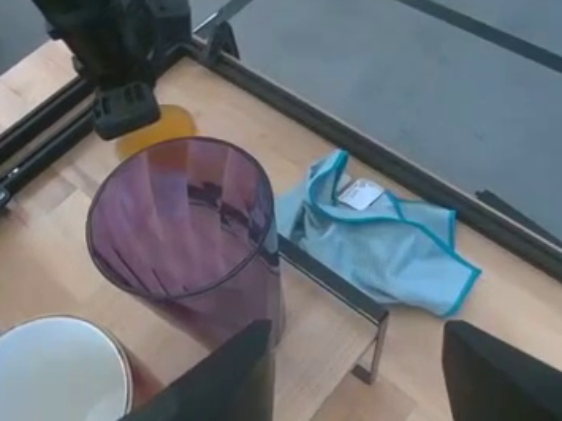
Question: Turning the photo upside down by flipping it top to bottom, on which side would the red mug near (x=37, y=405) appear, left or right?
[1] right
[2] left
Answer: 2

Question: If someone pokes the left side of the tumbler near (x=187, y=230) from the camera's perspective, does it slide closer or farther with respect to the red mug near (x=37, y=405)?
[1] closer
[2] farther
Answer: 2

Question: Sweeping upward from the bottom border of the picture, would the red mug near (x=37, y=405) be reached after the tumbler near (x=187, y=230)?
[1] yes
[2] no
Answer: 2

